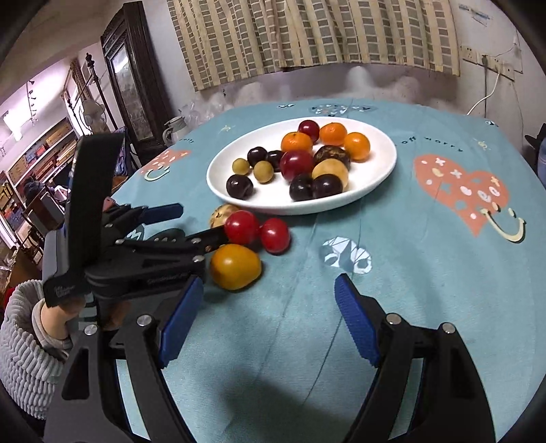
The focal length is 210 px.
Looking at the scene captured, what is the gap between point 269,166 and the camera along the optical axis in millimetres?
253

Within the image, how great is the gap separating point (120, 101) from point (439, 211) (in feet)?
6.811

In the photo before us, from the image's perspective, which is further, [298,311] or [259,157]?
[259,157]

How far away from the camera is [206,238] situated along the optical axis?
0.167m

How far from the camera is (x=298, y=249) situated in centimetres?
18.3

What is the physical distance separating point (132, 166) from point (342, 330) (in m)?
2.075

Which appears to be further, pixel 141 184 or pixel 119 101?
pixel 119 101

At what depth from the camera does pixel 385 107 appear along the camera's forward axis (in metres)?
0.385

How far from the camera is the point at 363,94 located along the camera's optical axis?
2.614ft

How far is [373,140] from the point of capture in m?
0.258

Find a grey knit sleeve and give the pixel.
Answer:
(23, 344)

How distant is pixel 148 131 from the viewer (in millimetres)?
1320

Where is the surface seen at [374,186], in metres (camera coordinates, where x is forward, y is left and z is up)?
(0.178, -0.098, 0.034)

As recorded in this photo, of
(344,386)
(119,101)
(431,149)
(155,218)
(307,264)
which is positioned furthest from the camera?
(119,101)

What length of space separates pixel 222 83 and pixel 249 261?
1175 millimetres

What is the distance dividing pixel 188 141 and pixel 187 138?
0.039m

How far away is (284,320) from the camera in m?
0.140

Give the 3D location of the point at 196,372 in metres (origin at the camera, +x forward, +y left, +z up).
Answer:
(0.121, 0.056, -0.113)
